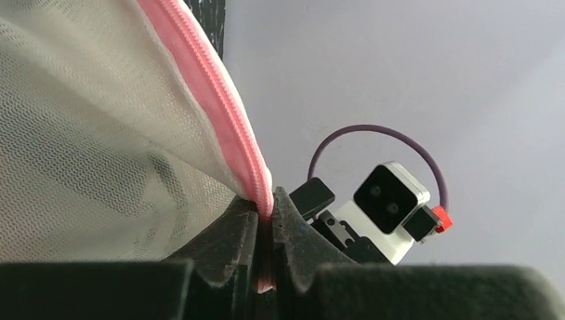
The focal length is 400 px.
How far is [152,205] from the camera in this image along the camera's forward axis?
16.2cm

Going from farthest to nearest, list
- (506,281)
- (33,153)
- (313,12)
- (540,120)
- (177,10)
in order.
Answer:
1. (313,12)
2. (540,120)
3. (33,153)
4. (177,10)
5. (506,281)

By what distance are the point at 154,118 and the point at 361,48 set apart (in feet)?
2.25

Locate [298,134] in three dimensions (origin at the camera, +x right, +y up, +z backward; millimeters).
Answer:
(32, 52, -807)

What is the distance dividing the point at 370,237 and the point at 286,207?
207mm

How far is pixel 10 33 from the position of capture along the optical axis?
0.14 meters

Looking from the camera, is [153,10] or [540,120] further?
[540,120]

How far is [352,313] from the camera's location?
1.26 inches

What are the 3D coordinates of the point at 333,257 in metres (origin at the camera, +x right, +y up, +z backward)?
(0.010, -0.020, -0.084)

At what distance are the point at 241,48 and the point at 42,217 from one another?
72.4cm

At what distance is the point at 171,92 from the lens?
13.5 centimetres

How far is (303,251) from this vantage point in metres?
0.09

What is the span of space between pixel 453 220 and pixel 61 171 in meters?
0.72

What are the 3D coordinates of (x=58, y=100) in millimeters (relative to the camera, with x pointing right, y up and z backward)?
(-84, 22, -147)

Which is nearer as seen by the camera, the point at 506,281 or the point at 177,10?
the point at 506,281

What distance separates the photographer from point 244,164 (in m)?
0.12

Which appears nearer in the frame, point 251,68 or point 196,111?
point 196,111

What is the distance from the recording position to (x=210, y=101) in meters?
0.12

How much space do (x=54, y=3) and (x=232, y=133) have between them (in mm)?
93

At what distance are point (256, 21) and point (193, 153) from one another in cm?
73.7

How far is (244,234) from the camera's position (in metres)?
0.10

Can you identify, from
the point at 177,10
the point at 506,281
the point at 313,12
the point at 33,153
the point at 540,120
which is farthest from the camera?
the point at 313,12

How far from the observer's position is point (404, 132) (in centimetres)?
75.5
